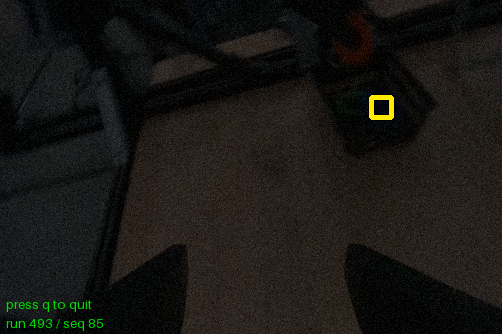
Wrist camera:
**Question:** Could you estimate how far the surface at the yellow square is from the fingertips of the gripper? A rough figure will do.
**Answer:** 44 centimeters

